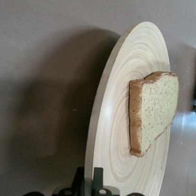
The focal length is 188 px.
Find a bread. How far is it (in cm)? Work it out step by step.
Location: (153, 112)
Opposite edges: (153, 72), (153, 142)
Apparent size = 142 - 72 = 70 px
True size ≈ 10.5 cm
Distance = focal length × true size / apparent size = 188 × 10.5 / 70 = 28.2 cm
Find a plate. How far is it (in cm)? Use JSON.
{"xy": [114, 141], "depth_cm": 23.0}
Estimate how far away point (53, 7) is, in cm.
16.9
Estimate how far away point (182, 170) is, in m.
0.661
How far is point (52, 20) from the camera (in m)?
0.170
